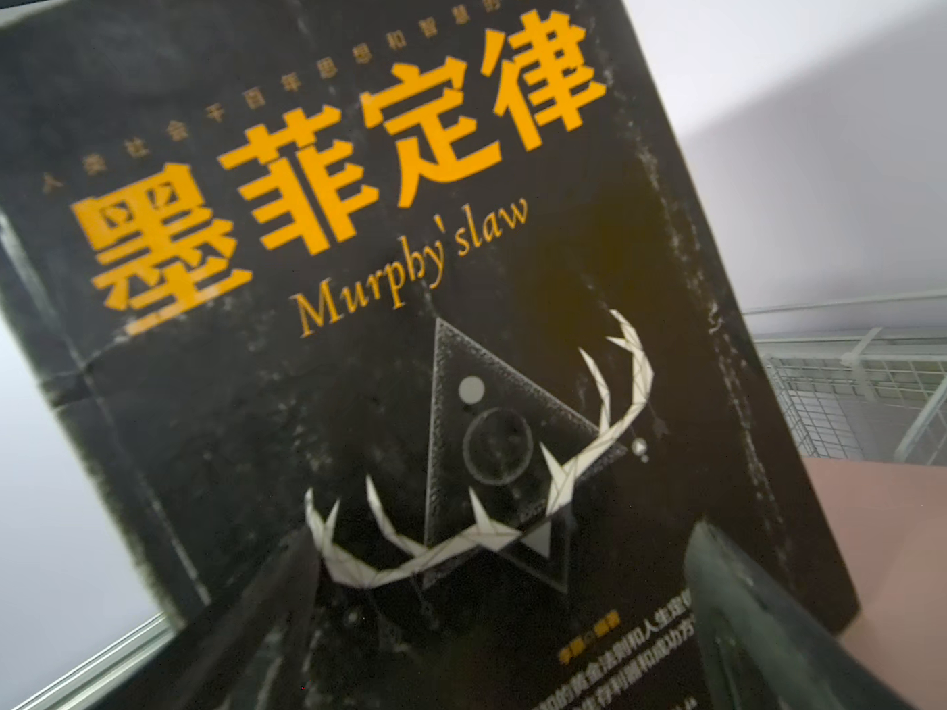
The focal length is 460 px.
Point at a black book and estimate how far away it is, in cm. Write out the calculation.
Position in the image: (311, 178)
Opposite edges: (87, 466), (705, 223)
Apparent size = sqrt((705 - 87)^2 + (466 - 223)^2) = 664 px
Actual size: about 15.6 cm
Distance from the camera = focal length * actual size / apparent size = 460 * 15.6 / 664 = 10.8 cm
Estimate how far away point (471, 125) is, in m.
0.117
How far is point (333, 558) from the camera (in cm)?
10.7
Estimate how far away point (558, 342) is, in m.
0.120
